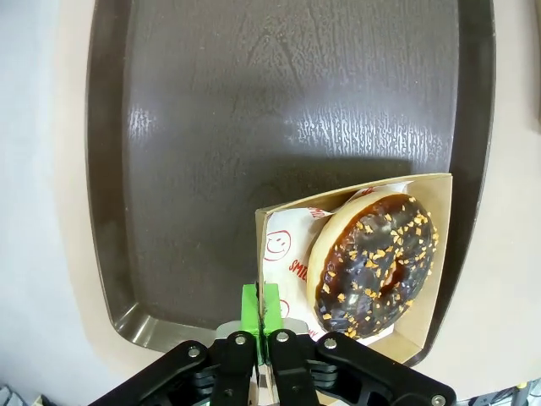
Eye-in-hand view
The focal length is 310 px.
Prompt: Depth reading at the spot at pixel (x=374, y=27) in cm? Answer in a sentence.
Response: It's roughly 18 cm from the lens.

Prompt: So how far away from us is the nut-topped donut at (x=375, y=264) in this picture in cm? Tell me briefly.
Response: 15 cm, roughly.

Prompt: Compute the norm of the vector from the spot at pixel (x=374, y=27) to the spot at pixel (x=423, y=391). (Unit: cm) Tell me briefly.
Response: roughly 21 cm

